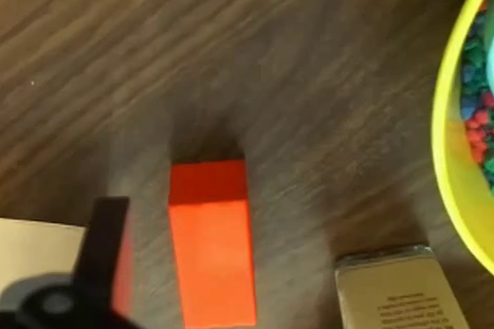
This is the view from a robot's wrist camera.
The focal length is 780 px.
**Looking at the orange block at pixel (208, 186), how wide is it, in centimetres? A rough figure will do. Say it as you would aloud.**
Three centimetres.

